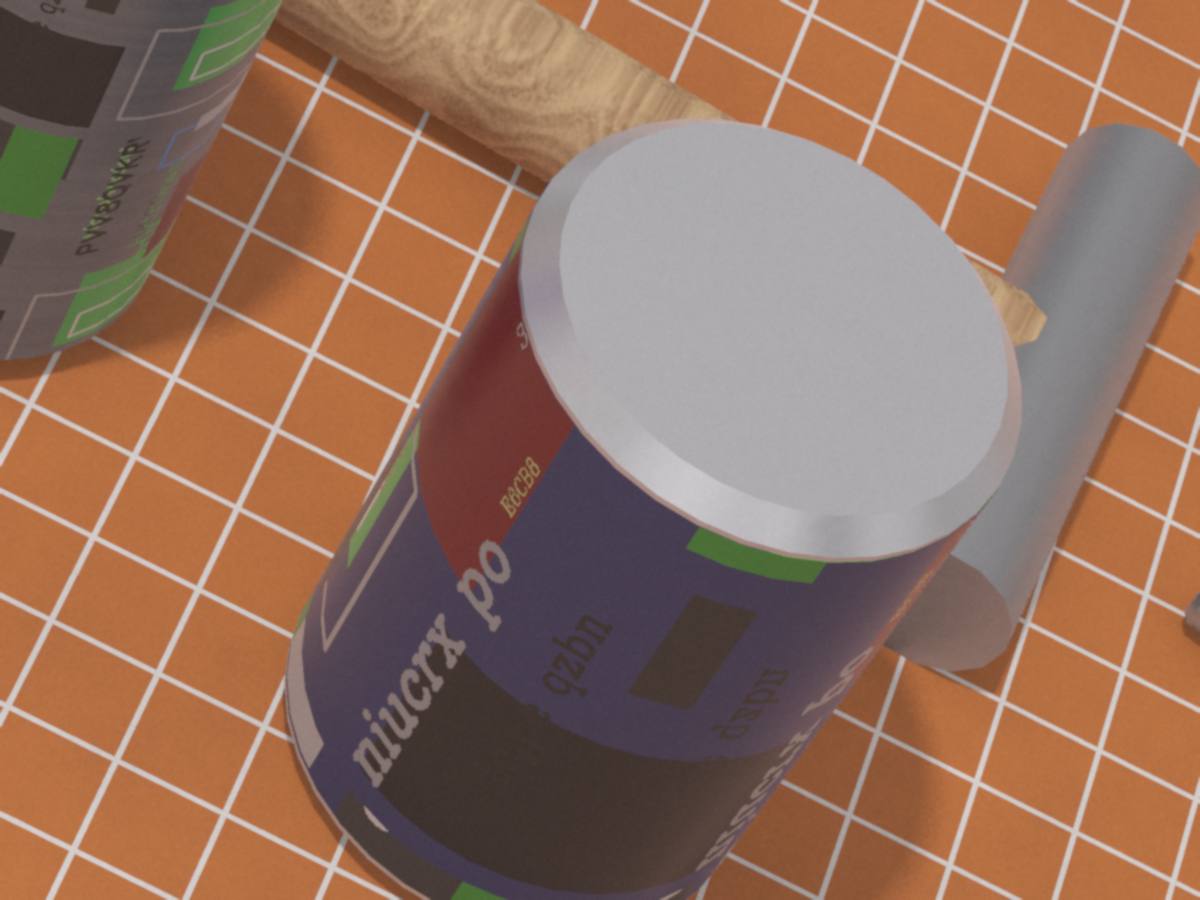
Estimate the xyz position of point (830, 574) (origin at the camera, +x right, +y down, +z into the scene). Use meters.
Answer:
(0.031, 0.017, 0.659)

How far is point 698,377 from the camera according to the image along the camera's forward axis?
660mm

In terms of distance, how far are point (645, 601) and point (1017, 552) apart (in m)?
0.131

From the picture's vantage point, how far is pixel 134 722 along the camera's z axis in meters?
0.731

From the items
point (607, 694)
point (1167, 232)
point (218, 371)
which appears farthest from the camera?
point (1167, 232)

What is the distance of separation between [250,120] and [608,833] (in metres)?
0.160

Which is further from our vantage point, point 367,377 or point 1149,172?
point 1149,172

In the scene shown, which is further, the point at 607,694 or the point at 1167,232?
the point at 1167,232

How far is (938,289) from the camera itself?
27.00 inches

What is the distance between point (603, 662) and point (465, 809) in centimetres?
4.4

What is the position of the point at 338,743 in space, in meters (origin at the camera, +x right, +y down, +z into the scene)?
(-0.038, 0.043, 0.721)

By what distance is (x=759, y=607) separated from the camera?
66.3 centimetres

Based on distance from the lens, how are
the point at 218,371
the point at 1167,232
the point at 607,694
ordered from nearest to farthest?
1. the point at 607,694
2. the point at 218,371
3. the point at 1167,232

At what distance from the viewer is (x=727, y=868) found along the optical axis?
0.755 meters

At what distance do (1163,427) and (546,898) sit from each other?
0.577 feet

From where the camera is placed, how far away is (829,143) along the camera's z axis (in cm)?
85.5

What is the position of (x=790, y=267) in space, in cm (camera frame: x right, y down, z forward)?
(2.6, -2.5, 67.8)

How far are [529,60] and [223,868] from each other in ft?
0.513

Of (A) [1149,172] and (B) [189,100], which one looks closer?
(B) [189,100]

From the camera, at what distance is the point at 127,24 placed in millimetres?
692

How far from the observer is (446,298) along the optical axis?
2.630 ft

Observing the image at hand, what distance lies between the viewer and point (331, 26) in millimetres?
808

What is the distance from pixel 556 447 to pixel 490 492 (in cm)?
1.8
